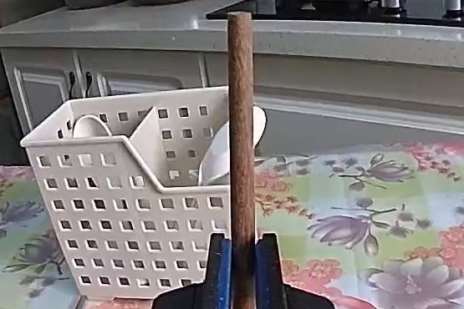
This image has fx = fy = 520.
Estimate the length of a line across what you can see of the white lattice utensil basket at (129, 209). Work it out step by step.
True size ≈ 16.1 cm
Edges: (122, 95), (140, 297)
Size in pixels = √((140 − 122)² + (297 − 95)²) = 203 px
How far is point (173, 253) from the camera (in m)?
0.36
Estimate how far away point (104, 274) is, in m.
0.38
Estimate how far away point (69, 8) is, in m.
1.45
